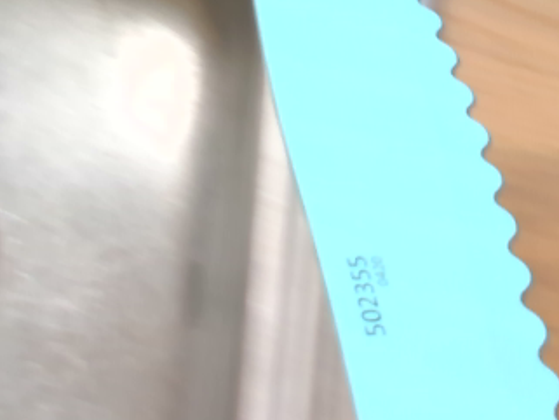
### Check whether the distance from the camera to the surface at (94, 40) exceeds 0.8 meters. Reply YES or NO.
NO

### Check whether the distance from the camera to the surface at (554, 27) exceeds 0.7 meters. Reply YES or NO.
NO

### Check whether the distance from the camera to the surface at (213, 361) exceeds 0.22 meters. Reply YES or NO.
YES

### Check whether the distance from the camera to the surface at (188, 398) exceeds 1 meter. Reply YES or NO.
NO

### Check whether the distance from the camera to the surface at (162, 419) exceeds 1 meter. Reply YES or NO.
NO

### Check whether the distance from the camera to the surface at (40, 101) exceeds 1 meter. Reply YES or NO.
NO

